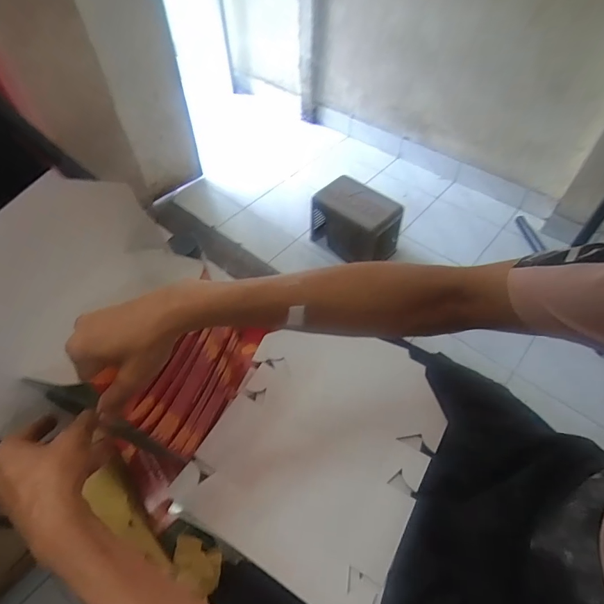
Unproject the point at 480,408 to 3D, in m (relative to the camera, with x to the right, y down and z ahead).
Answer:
(0.256, 0.153, 0.568)

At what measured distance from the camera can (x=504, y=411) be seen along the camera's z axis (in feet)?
1.831

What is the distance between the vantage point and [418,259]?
155.7 cm

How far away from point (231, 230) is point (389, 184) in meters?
0.700

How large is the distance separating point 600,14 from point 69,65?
151.6cm

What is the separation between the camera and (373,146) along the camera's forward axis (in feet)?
6.407

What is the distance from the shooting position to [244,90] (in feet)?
7.456

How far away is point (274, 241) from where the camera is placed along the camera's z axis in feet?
5.446

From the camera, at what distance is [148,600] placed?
0.268 m

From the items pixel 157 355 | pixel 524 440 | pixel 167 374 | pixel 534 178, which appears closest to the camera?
pixel 157 355

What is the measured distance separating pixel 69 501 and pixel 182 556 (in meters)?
0.243

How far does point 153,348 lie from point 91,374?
7.3 cm

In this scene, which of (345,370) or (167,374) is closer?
(167,374)

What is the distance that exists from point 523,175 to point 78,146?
1648 mm

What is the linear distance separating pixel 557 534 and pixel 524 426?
0.478ft

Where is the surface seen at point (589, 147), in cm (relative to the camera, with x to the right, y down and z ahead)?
(96.9, -52.0, 132.8)

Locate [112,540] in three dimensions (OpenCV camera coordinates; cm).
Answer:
(-14.0, 17.7, 29.3)

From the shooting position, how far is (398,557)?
0.475m

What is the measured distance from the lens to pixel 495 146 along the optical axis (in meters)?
1.512

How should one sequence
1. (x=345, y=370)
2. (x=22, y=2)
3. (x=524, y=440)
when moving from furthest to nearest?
1. (x=22, y=2)
2. (x=345, y=370)
3. (x=524, y=440)

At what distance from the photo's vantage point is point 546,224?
4.946 ft

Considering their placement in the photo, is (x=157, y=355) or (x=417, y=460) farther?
(x=417, y=460)
